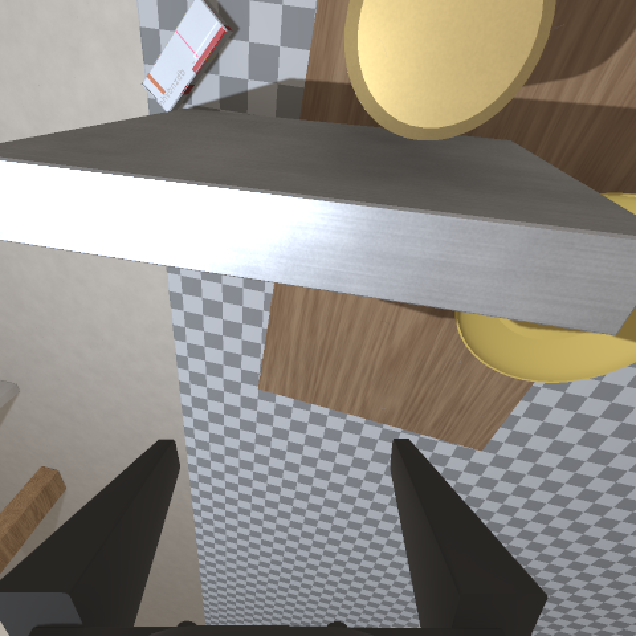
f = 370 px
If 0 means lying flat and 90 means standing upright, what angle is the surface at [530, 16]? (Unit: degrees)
0

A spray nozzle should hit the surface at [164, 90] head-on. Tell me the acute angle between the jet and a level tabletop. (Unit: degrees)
90

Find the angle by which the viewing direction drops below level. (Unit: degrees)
55

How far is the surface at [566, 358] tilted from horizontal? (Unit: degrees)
29

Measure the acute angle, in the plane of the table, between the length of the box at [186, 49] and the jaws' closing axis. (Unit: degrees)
42

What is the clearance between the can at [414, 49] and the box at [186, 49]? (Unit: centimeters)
8.0

